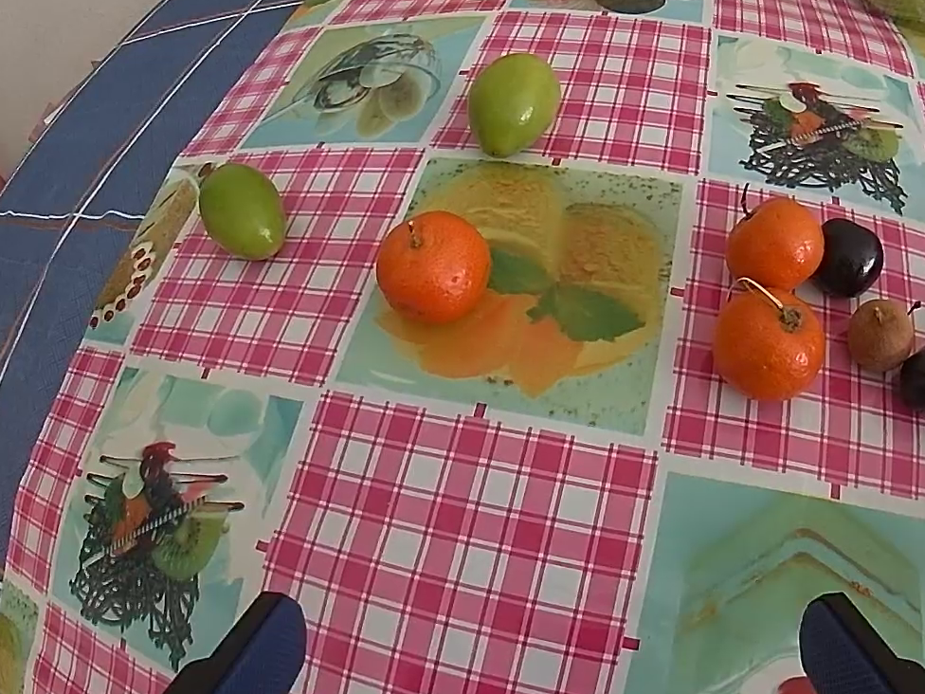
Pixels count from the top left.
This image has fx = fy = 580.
Operator: Is the tangerine at column 435, row 256's width bigger than 7.4 cm? Answer yes or no.
Robot: no
Operator: Report the depth value at the tangerine at column 435, row 256. Give it in cm. Digits only.
Robot: 18.5
